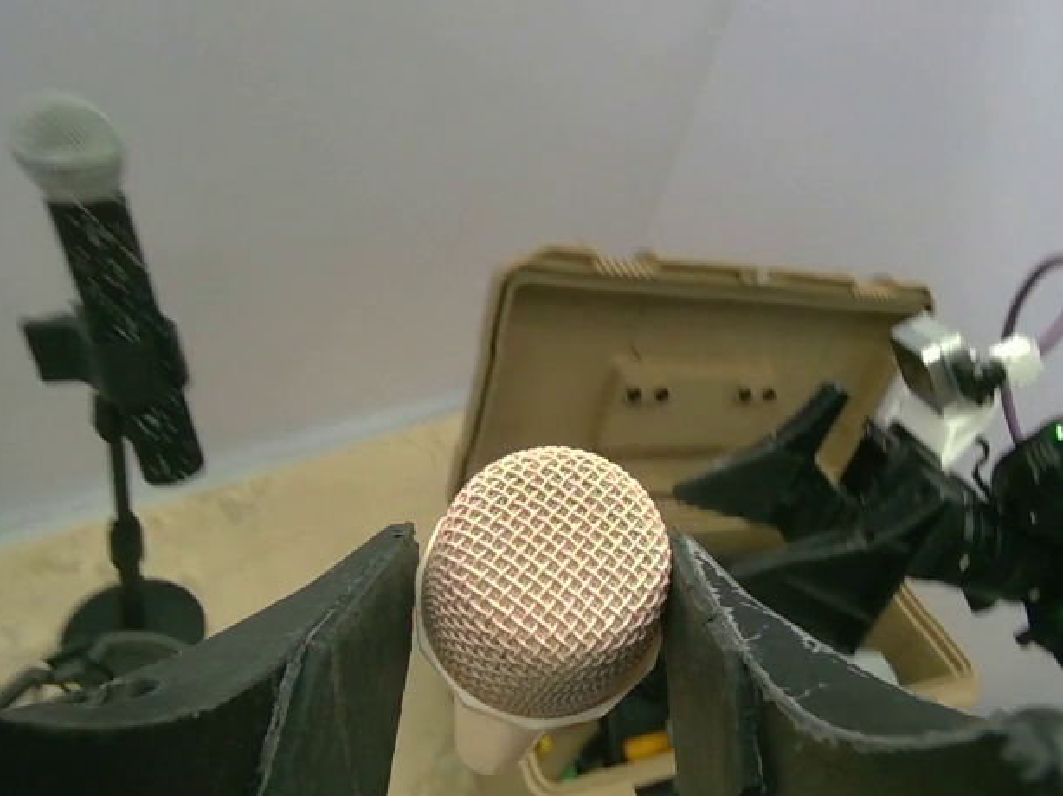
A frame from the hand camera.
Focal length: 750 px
**From the camera's view, which side of the black microphone at pixel (x=66, y=151) faces away from the white microphone at pixel (x=546, y=561), left or right, so a sideways reach there won't hit the white microphone at pixel (x=546, y=561)?**
Left.

**Suppose the black microphone at pixel (x=66, y=151) was accidentally set down in the white microphone at pixel (x=546, y=561)'s spot. To return it, should it go right or left in this view?**
Left.

**For the white microphone at pixel (x=546, y=561) and the black microphone at pixel (x=66, y=151) to be equally far from the camera by moving only the black microphone at pixel (x=66, y=151), should the black microphone at pixel (x=66, y=151) go away from the camera or toward the camera?**
Toward the camera.

